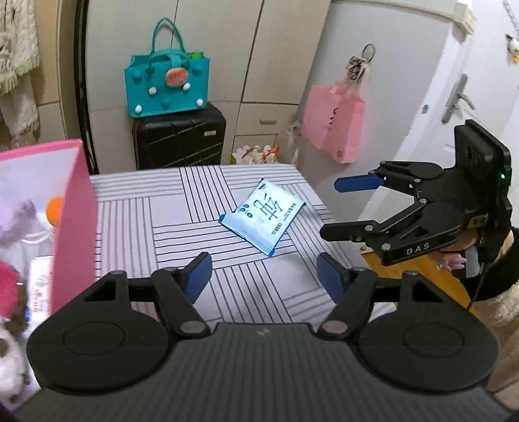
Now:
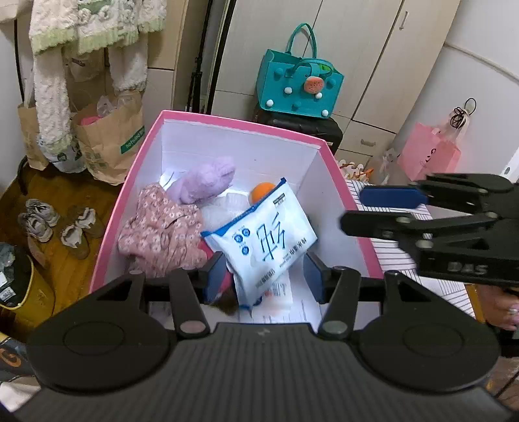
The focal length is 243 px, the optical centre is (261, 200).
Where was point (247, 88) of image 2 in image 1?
[121, 100]
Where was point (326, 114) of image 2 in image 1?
[201, 104]
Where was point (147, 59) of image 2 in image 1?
[34, 98]
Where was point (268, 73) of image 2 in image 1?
[127, 80]
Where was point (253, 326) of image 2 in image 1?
on the gripper
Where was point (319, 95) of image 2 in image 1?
[186, 86]
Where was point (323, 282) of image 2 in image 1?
on the gripper
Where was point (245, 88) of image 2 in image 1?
[122, 100]
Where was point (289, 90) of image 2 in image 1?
[154, 90]
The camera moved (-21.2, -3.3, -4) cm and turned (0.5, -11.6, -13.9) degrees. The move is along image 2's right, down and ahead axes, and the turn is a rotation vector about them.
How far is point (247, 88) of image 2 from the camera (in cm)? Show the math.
Same point in image 1: (121, 100)
Lens distortion: too large to triangulate
Depth by eye ≈ 91.8 cm
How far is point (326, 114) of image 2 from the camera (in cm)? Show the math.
Same point in image 1: (201, 104)
Lens distortion: too large to triangulate
Depth by eye ≈ 86.7 cm
